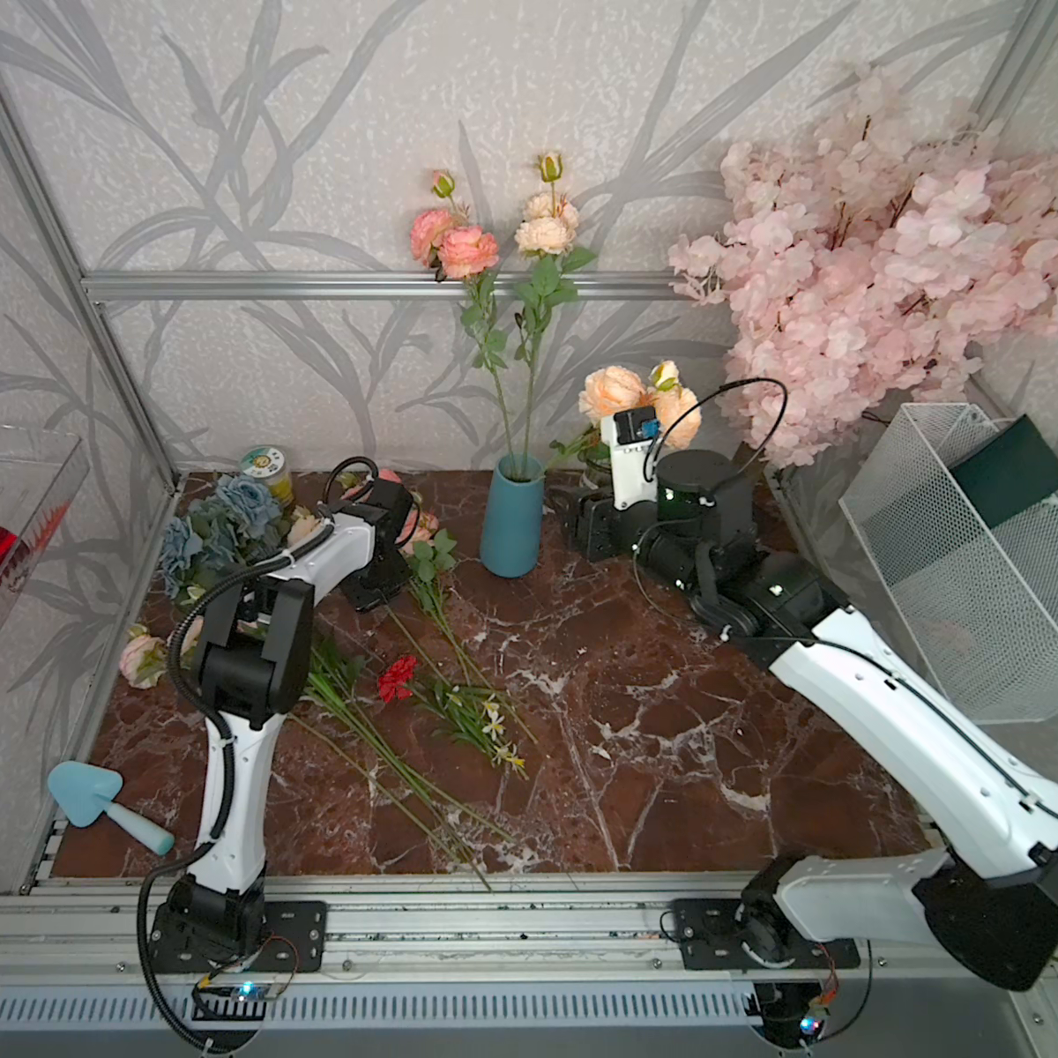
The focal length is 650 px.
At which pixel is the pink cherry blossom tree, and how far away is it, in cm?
(860, 255), 74.2 cm
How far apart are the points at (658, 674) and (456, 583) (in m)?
0.343
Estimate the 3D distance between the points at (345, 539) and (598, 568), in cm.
52.2
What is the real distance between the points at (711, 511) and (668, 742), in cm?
52.0
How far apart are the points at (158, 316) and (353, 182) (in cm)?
38.4
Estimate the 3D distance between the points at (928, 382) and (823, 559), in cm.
42.5
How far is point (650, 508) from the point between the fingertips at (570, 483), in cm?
12.6
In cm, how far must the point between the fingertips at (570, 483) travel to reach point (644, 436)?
13.4
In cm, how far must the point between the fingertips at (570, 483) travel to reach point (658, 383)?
13.6
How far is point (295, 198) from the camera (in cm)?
88.8
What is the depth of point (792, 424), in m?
0.765
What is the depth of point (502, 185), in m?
0.877
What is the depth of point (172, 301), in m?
0.999
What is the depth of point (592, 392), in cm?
74.9
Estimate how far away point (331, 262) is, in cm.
95.5
